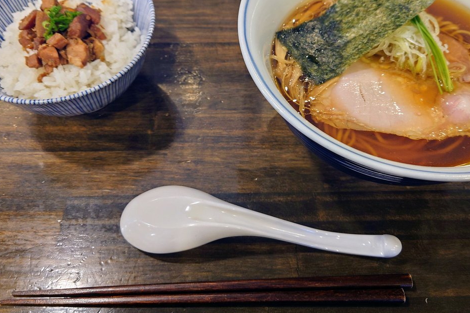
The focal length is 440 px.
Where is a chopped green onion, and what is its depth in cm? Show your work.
Pixel: (435, 57)
Edge pixels: (417, 15), (449, 92)
Apparent size = √((449 − 417)² + (92 − 15)²) = 83 px
Real size ≈ 5.2 cm
Depth = focal length × real size / apparent size = 440 × 5.2 / 83 = 27.6 cm
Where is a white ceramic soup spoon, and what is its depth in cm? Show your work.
Pixel: (225, 219)
Edge pixels: (122, 212), (401, 246)
Apparent size = √((401 − 122)² + (246 − 212)²) = 281 px
Real size ≈ 15.6 cm
Depth = focal length × real size / apparent size = 440 × 15.6 / 281 = 24.4 cm
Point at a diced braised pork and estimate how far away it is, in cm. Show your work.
Pixel: (61, 36)
Edge pixels: (18, 39), (105, 34)
Apparent size = √((105 − 18)² + (39 − 34)²) = 87 px
Real size ≈ 5.6 cm
Depth = focal length × real size / apparent size = 440 × 5.6 / 87 = 28.3 cm
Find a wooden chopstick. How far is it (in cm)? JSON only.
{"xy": [230, 297], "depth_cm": 23.0}
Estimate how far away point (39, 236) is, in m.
0.25
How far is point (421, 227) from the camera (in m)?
0.26
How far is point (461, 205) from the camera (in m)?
0.27
